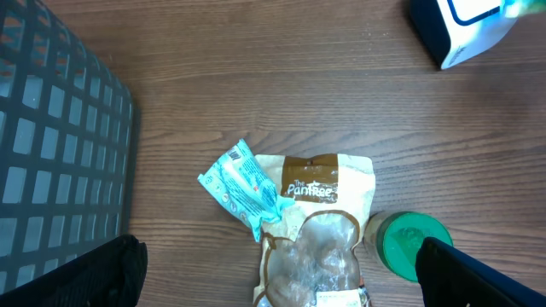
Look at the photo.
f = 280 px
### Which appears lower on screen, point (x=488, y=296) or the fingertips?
Point (x=488, y=296).

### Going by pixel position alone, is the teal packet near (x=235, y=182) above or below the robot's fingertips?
Above.

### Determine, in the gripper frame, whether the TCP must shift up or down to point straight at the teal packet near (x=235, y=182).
Down.

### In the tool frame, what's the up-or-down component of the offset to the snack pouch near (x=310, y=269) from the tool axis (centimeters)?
Down: 18.2 centimeters.

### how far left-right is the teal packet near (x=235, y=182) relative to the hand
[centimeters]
Left: 4.5 centimeters.

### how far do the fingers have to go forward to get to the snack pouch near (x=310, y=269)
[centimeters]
15.3 centimeters.

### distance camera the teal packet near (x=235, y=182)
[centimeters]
33.5 centimeters.

